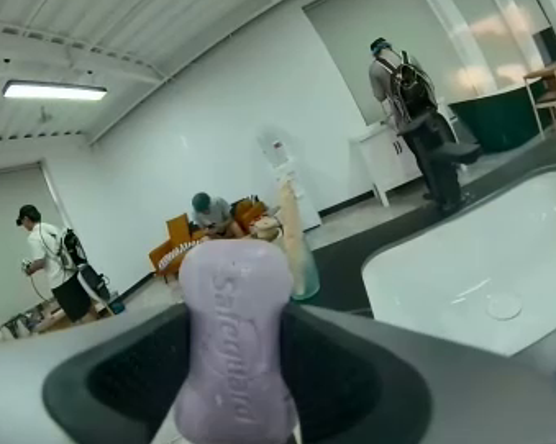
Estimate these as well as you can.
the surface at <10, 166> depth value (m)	2.03
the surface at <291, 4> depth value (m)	2.28
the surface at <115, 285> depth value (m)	3.19
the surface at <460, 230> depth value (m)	0.38
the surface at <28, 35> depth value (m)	0.98
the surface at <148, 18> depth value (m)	1.68
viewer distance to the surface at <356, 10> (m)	2.22
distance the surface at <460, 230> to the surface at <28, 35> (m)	2.73
